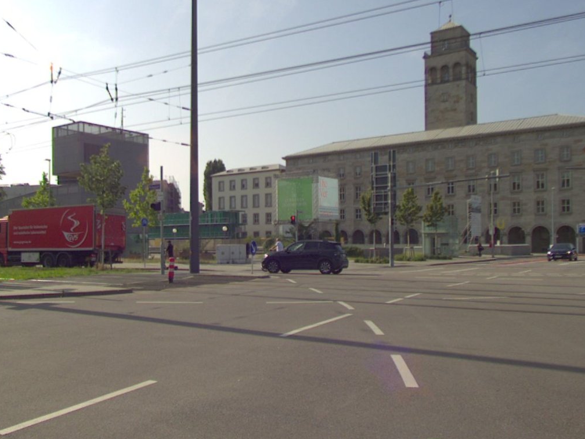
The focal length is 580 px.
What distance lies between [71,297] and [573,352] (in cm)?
1103

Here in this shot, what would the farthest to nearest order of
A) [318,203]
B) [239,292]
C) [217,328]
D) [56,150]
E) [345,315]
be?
[318,203], [56,150], [239,292], [345,315], [217,328]

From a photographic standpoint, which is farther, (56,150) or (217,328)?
(56,150)

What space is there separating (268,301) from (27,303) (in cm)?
577

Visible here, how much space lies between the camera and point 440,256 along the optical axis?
58.0 m

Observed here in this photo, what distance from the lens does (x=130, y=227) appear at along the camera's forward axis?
32374mm

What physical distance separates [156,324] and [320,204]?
51.1 m

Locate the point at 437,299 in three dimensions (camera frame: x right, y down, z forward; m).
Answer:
(3.34, 1.83, 14.20)

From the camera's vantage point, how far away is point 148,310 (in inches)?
455

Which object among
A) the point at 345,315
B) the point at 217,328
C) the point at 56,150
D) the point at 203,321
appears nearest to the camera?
the point at 217,328

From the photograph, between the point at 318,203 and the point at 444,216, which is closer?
the point at 444,216

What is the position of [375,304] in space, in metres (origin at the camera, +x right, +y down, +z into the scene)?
(1.78, 1.81, 13.02)

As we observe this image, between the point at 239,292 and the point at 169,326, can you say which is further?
the point at 239,292

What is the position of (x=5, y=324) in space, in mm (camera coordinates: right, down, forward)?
(-5102, 1815, 9671)

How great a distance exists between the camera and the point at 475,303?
43.1 ft

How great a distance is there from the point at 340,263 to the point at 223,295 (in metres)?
11.9

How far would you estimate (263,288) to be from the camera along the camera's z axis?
56.9 feet

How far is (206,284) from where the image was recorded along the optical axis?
19.2 metres

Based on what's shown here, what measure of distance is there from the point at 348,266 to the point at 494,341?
17833 mm

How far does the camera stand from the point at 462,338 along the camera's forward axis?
8.58 m

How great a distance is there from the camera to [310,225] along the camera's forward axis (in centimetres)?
6112

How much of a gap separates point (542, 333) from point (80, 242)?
2703 centimetres

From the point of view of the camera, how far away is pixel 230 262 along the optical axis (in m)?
43.4
